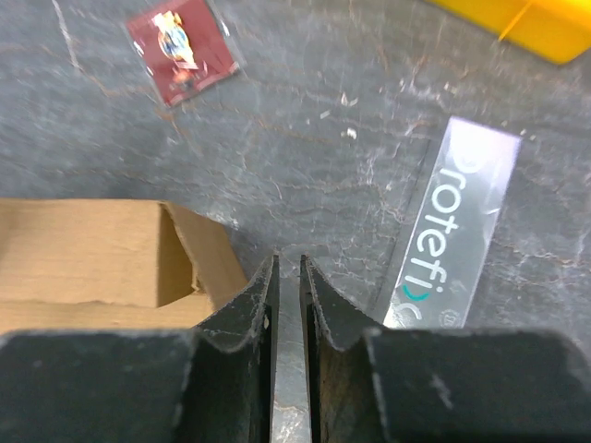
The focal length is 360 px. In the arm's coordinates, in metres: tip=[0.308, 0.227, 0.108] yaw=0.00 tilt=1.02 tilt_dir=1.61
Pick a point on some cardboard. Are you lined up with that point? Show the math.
Cardboard: at (87, 263)
Spot straight below the gripper: (298, 268)
Error right in the image ≈ -0.094 m
Error up in the image ≈ 0.002 m
Image right, in the arm's axes = (cos(yaw), sin(yaw)) = (cos(0.00), sin(0.00)) = (1.000, 0.000)
Image up, in the arm's axes = (-sin(yaw), cos(yaw)) = (0.000, 1.000)
Move = error right * image right + error up * image up = -0.094 * (1.000, 0.000) + 0.002 * (0.000, 1.000) = (-0.094, 0.002) m
Target = tip + move = (0.308, 0.227) + (-0.094, 0.002) = (0.214, 0.229) m
Distance to move = sqrt((-0.094)^2 + 0.002^2) = 0.094 m
Lined up (within 0.02 m)? 0.094 >= 0.02, so no
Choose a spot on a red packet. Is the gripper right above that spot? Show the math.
Red packet: at (177, 37)
Spot straight below the gripper: (298, 268)
Error right in the image ≈ -0.086 m
Error up in the image ≈ 0.167 m
Image right, in the arm's axes = (cos(yaw), sin(yaw)) = (cos(0.00), sin(0.00)) = (1.000, 0.000)
Image up, in the arm's axes = (-sin(yaw), cos(yaw)) = (0.000, 1.000)
Move = error right * image right + error up * image up = -0.086 * (1.000, 0.000) + 0.167 * (0.000, 1.000) = (-0.086, 0.167) m
Target = tip + move = (0.308, 0.227) + (-0.086, 0.167) = (0.222, 0.394) m
Distance to move = sqrt((-0.086)^2 + 0.167^2) = 0.188 m
Lined up (within 0.02 m)? 0.188 >= 0.02, so no
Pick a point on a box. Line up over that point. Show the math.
Box: at (552, 28)
Spot straight below the gripper: (298, 268)
Error right in the image ≈ 0.160 m
Error up in the image ≈ 0.145 m
Image right, in the arm's axes = (cos(yaw), sin(yaw)) = (cos(0.00), sin(0.00)) = (1.000, 0.000)
Image up, in the arm's axes = (-sin(yaw), cos(yaw)) = (0.000, 1.000)
Move = error right * image right + error up * image up = 0.160 * (1.000, 0.000) + 0.145 * (0.000, 1.000) = (0.160, 0.145) m
Target = tip + move = (0.308, 0.227) + (0.160, 0.145) = (0.468, 0.372) m
Distance to move = sqrt(0.160^2 + 0.145^2) = 0.216 m
Lined up already (within 0.02 m)? 0.216 >= 0.02, so no
